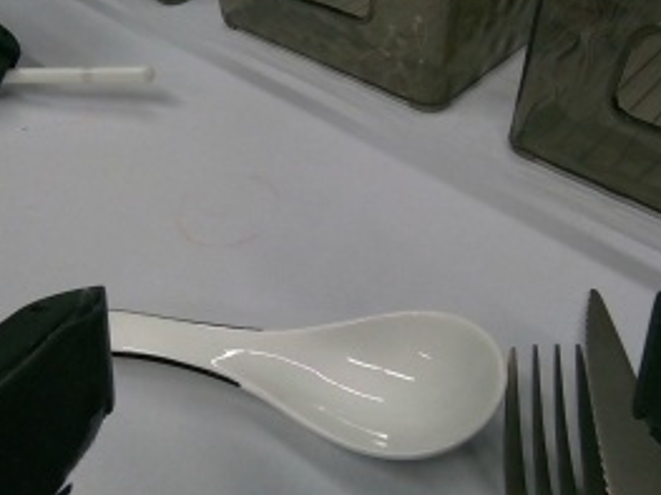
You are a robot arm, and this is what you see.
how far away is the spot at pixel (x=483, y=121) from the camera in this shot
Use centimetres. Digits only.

23

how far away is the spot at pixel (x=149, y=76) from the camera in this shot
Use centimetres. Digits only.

26

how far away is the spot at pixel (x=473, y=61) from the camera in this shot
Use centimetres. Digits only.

24

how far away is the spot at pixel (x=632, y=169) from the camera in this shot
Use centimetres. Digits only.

19

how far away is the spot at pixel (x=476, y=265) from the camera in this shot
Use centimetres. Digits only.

18

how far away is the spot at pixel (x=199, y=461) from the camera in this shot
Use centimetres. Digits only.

14

